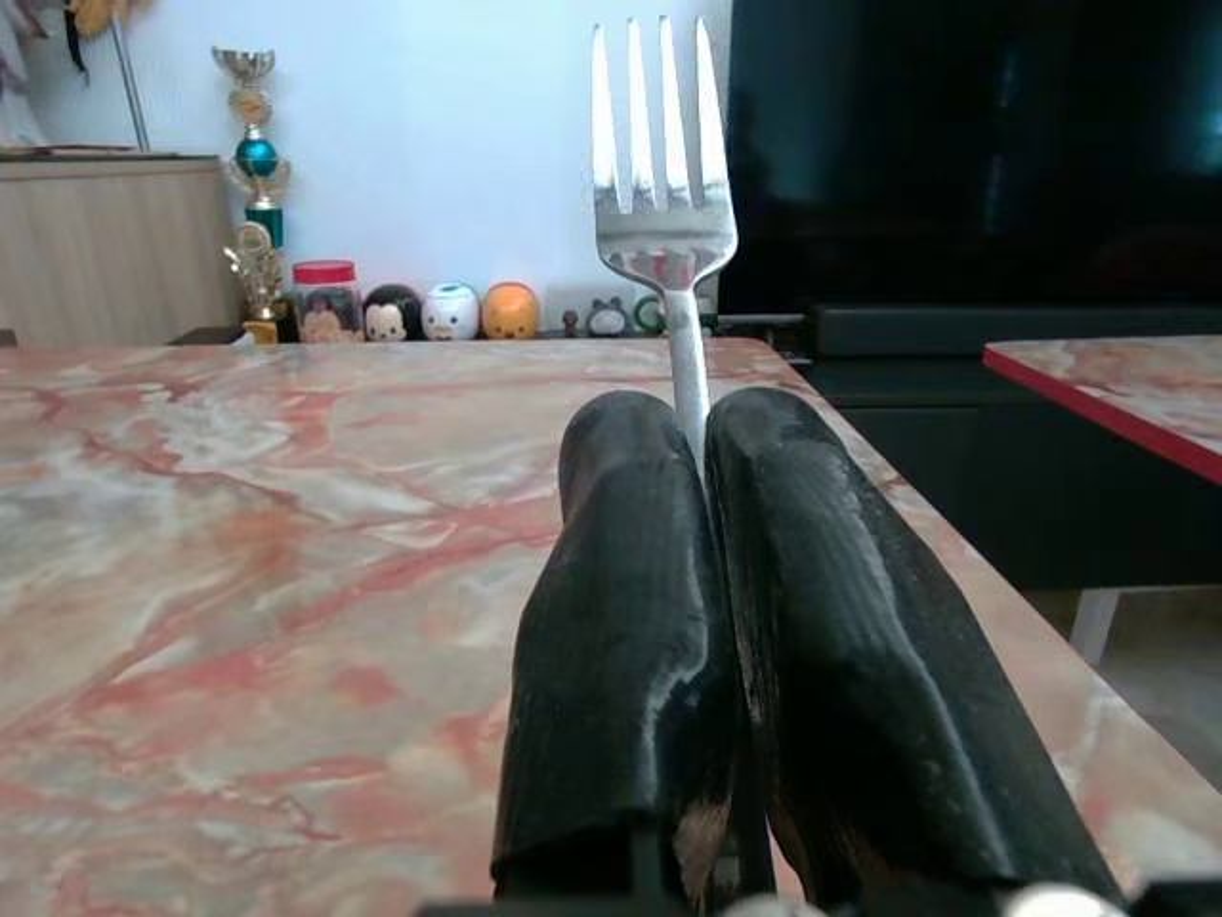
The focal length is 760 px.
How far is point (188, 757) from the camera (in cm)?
23.9
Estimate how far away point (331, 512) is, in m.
0.401
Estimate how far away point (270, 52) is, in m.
1.311
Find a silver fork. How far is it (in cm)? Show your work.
Location: (659, 247)
Edge pixels: (601, 256), (737, 237)
Span in pixels = √((737 - 601)² + (256 - 237)²) = 137 px
Actual span ≈ 2.2 cm
Distance = focal length × actual span / span in pixels = 760 × 2.2 / 137 = 12.2 cm
